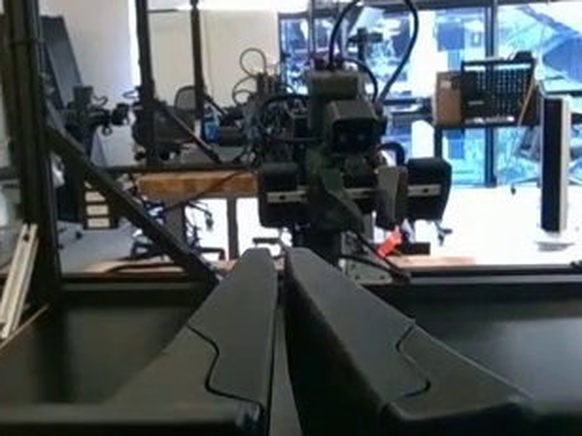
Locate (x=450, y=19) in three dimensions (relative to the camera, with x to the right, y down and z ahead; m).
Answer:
(1.022, -1.284, 4.004)

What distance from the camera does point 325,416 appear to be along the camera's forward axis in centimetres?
8.1

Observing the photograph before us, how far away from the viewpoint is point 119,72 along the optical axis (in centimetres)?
327.6

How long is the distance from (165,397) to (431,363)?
0.03 metres

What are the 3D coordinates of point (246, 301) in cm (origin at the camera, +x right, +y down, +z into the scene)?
(-0.6, 1.1, 8.4)

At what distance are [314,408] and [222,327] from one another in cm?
2.0

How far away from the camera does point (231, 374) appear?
0.06 m

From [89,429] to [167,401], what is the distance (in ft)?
0.09

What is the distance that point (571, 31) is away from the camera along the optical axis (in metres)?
4.05

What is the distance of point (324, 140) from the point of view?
0.59 m

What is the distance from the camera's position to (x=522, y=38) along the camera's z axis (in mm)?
4046

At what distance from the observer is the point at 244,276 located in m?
0.10

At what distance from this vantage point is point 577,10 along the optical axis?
403.6 cm

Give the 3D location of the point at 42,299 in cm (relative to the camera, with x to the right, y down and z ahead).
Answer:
(-32.2, 10.5, 77.5)

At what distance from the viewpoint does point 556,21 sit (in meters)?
4.04
